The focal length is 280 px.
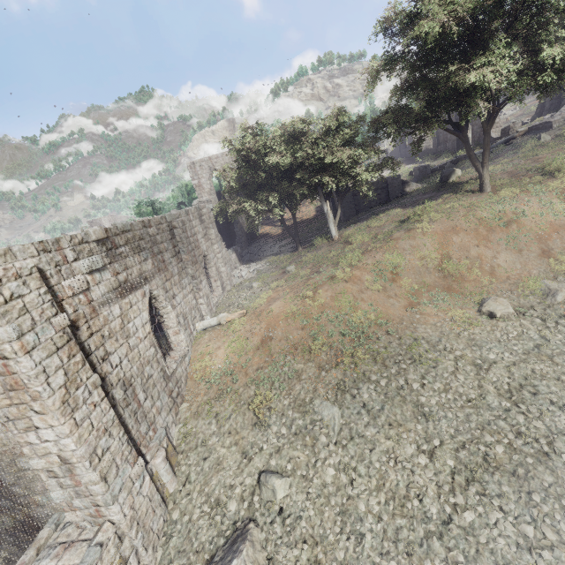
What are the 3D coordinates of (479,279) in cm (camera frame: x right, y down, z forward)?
(965, -15, 1381)

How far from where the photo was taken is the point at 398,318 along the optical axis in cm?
1256

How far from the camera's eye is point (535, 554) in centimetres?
609

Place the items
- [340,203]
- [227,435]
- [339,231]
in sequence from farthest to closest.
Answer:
[339,231] → [340,203] → [227,435]

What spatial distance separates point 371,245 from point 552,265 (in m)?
8.18

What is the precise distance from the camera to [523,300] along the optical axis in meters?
12.3

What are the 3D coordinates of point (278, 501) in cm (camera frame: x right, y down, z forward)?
(-11, 630, 812)

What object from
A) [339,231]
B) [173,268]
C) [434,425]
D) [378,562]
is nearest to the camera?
[378,562]

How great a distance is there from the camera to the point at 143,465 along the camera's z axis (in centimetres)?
824

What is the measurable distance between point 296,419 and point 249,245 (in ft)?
82.8

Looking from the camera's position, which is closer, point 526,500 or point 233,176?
point 526,500

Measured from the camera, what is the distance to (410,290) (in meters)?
13.8

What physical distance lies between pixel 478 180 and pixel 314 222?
16612 millimetres

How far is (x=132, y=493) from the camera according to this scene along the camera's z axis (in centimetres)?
770

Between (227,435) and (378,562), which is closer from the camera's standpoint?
(378,562)

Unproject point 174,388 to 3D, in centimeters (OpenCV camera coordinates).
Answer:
(-431, 424, 1126)

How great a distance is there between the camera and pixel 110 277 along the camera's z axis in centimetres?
930

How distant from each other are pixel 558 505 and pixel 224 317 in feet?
41.0

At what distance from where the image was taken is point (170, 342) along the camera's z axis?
12812mm

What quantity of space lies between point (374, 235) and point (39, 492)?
18.9 meters

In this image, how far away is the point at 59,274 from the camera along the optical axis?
7.49 m

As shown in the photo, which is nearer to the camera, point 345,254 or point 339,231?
point 345,254

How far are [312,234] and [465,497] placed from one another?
24.2 metres
